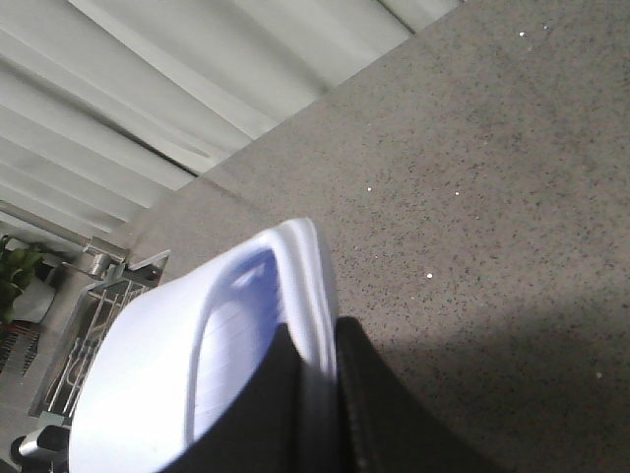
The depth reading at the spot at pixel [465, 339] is 14.0 inches.
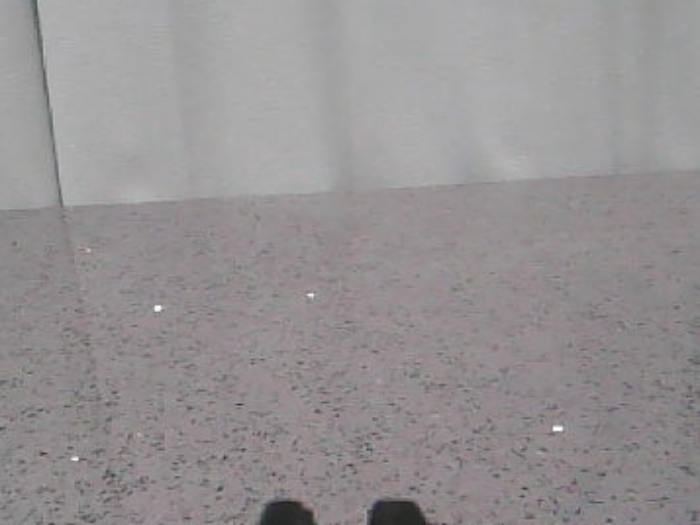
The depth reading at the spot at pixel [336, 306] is 17.5 inches.
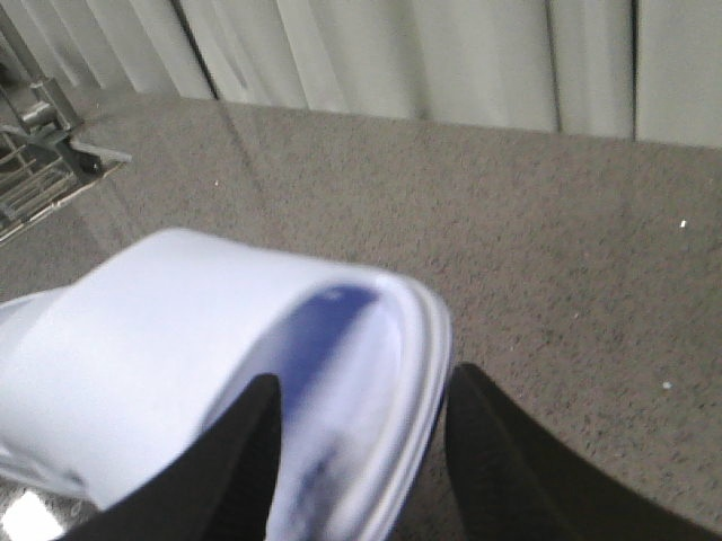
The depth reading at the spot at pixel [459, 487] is 4.2 inches.
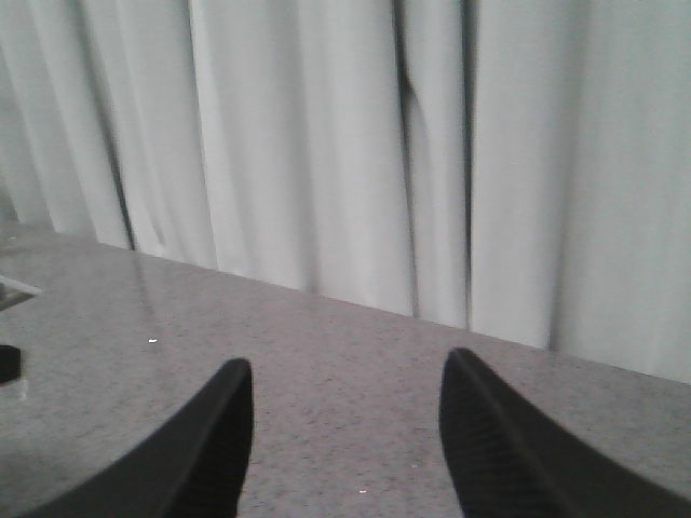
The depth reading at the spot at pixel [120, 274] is 35.3 inches.
